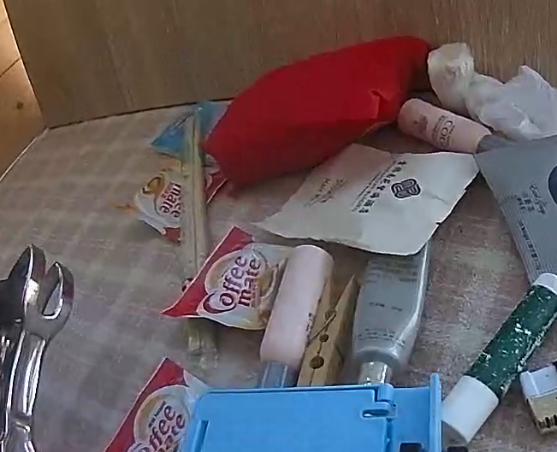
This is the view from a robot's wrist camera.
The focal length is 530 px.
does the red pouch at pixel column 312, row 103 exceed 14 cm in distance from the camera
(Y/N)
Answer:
Y.
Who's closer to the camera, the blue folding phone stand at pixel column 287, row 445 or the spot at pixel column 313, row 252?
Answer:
The blue folding phone stand at pixel column 287, row 445.
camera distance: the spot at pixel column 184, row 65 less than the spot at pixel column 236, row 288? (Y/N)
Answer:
N.
